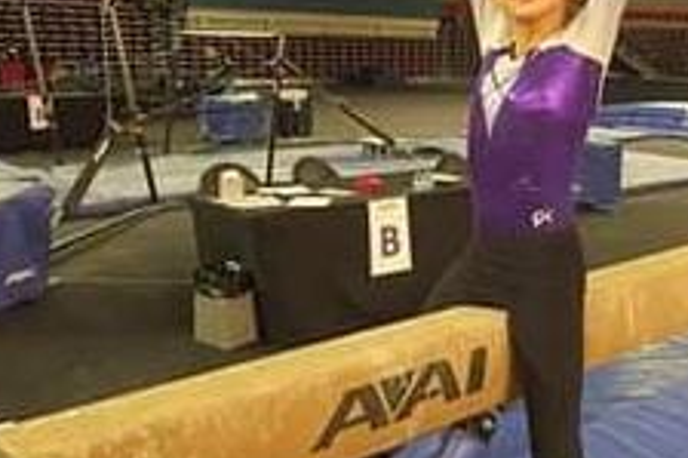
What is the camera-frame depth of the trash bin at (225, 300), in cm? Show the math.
Edge pixels: (225, 260), (225, 352)
Actual size across the view ≈ 40.4 cm
Size in pixels = 352 - 260 = 92 px
Focal length ≈ 1010 px
Depth = focal length · actual size / size in pixels = 1010 · 40.4 / 92 = 443.5 cm
